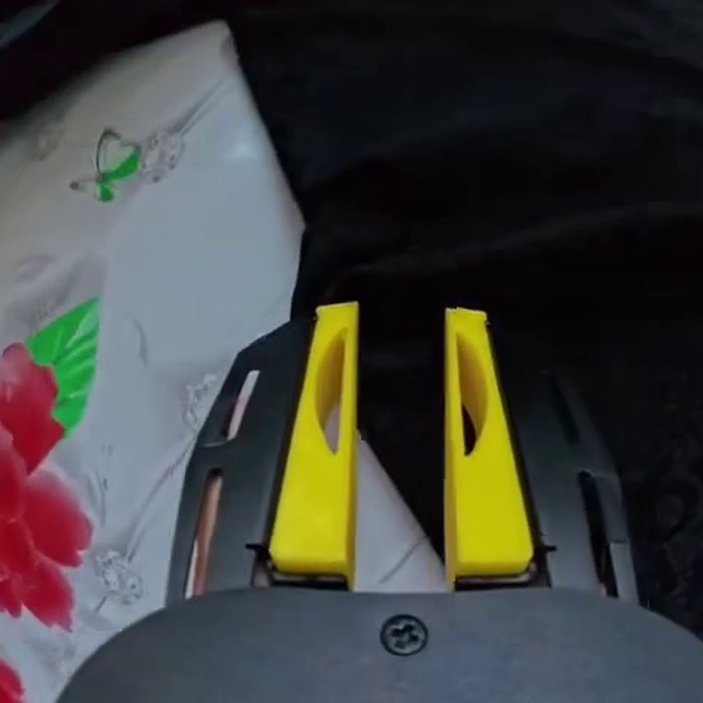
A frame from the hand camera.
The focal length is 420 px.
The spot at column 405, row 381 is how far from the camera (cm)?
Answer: In camera coordinates, the spot at column 405, row 381 has a depth of 21 centimetres.
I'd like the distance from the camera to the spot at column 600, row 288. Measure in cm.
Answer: The estimated depth of the spot at column 600, row 288 from the camera is 18 centimetres.
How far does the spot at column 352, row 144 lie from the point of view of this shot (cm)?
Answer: From the lens, the spot at column 352, row 144 is about 21 centimetres away.
